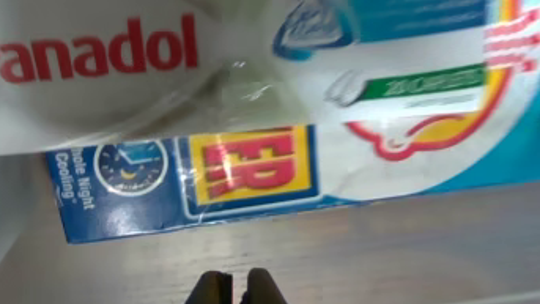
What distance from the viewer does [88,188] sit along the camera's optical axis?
5.64 inches

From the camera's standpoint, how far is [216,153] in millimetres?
148

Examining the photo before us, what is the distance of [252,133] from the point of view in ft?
0.486

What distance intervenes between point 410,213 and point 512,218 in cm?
4.3

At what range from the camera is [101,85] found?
105 millimetres

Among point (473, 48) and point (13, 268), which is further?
point (13, 268)

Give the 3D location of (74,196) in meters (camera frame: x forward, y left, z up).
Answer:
(0.143, 0.056, -0.013)

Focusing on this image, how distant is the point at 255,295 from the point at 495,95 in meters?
0.109

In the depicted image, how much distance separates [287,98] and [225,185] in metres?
0.048

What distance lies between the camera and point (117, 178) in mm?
144

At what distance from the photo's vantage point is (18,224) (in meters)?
0.177

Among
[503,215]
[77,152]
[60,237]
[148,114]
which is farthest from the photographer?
[503,215]

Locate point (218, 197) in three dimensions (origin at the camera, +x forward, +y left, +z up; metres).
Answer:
(0.154, 0.016, -0.013)

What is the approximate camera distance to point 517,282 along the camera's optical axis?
0.731 feet

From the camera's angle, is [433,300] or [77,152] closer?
[77,152]

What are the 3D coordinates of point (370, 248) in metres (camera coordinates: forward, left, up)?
(0.205, -0.038, -0.037)

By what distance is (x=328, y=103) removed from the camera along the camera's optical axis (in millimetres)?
116

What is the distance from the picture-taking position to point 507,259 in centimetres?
21.7

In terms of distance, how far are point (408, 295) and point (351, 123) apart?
0.096 m

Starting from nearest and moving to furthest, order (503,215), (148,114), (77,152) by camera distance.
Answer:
(148,114)
(77,152)
(503,215)

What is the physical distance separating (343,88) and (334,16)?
0.017 meters

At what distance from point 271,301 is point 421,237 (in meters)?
0.140
